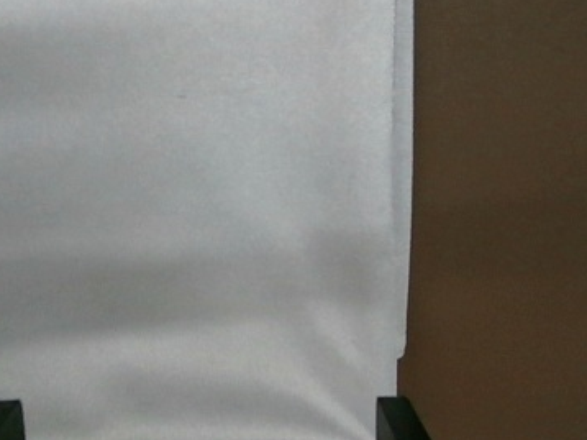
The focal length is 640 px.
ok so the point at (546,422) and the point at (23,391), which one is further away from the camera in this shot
point at (546,422)
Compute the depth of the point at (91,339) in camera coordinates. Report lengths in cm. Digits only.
25.5
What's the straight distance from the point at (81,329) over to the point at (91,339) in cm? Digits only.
0.6
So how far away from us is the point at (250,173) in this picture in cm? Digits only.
24.0
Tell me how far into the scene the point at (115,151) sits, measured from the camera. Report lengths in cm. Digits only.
23.2
